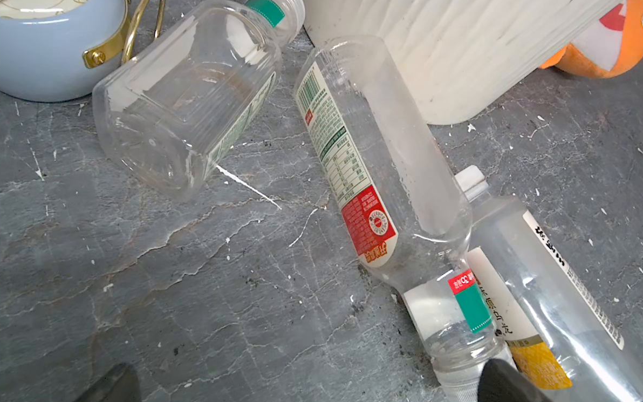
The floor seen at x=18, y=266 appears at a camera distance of 7 in.
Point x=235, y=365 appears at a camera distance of 7 in.
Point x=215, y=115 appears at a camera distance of 7 in.
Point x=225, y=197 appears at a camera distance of 9 in.
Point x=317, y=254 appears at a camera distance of 9 in.
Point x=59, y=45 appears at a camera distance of 7 in.
